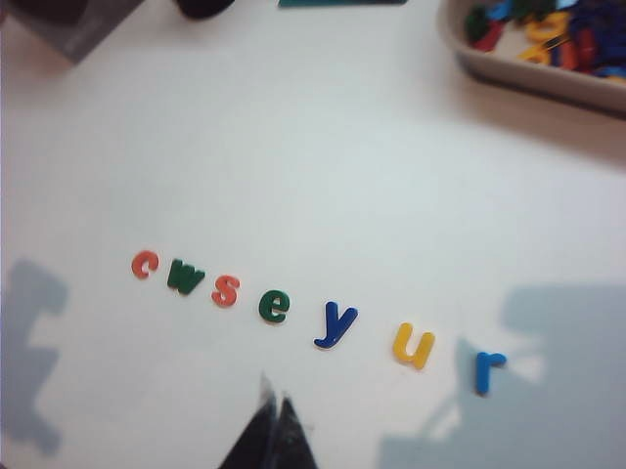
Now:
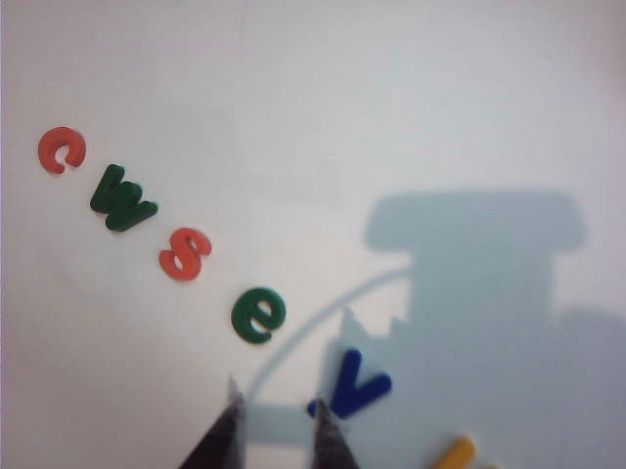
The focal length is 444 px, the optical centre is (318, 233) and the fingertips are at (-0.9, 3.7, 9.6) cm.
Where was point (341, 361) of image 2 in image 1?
[326, 312]
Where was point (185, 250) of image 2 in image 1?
[225, 288]
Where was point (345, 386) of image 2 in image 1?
[331, 323]
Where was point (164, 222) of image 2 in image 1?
[210, 279]
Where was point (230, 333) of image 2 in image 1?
[260, 323]
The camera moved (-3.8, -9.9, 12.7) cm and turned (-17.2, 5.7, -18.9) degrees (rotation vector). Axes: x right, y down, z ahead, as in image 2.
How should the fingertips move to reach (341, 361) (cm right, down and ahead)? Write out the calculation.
Same point in image 1: (326, 312)
Lens distortion: small
With the camera's turn undone = (326, 312) rotated by (17.2, -5.7, 18.9) degrees = (278, 171)
Parallax in y = 171 − 361 = -190 px
Pixels from centre = 171 − 233 = -62 px
Depth = (focal length × move down − pixels from centre × move ahead) ÷ parallax = (444 × (-9.9) − (-62) × 12.7) ÷ (-190) = (-4395.6 − (-787.4)) ÷ (-190) = -3608.2 ÷ (-190) = 19.0 cm
Right of the camera = (x − centre x) × depth ÷ focal length = (341 − 318) × 19.0 ÷ 444 = 1.0 cm
Down from the camera = (y − centre y) × depth ÷ focal length = (361 − 233) × 19.0 ÷ 444 = 5.5 cm
Offset = (right, down, depth) − fingertips = (1.0, 5.5, 19.0) − (-0.9, 3.7, 9.6) = (1.9, 1.8, 9.4) cm
Between the fingers? no
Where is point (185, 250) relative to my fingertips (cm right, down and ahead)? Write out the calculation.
Same point in image 1: (225, 288)
Lens distortion: small
With the camera's turn undone = (225, 288) rotated by (17.2, -5.7, 18.9) degrees = (185, 113)
Parallax in y = 113 − 250 = -137 px
Pixels from centre = 113 − 233 = -120 px
Depth = (focal length × move down − pixels from centre × move ahead) ÷ parallax = (444 × (-9.9) − (-120) × 12.7) ÷ (-137) = (-4395.6 − (-1524)) ÷ (-137) = -2871.6 ÷ (-137) = 21.0 cm
Right of the camera = (x − centre x) × depth ÷ focal length = (185 − 318) × 21.0 ÷ 444 = -6.3 cm
Down from the camera = (y − centre y) × depth ÷ focal length = (250 − 233) × 21.0 ÷ 444 = 0.8 cm
Offset = (right, down, depth) − fingertips = (-6.3, 0.8, 21.0) − (-0.9, 3.7, 9.6) = (-5.4, -2.9, 11.4) cm
Between the fingers? no
